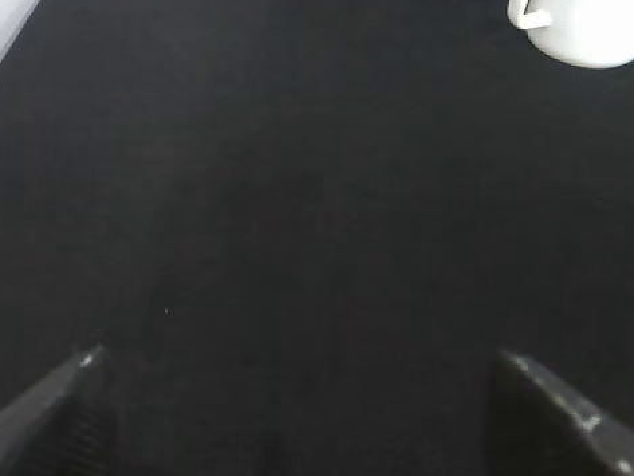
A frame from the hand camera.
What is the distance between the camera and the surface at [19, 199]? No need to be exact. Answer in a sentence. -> It's roughly 38 centimeters from the lens.
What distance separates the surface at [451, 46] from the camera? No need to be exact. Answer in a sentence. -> Its depth is about 51 centimeters.
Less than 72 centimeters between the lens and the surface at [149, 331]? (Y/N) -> Y
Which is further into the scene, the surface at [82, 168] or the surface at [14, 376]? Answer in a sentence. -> My answer is the surface at [82, 168].
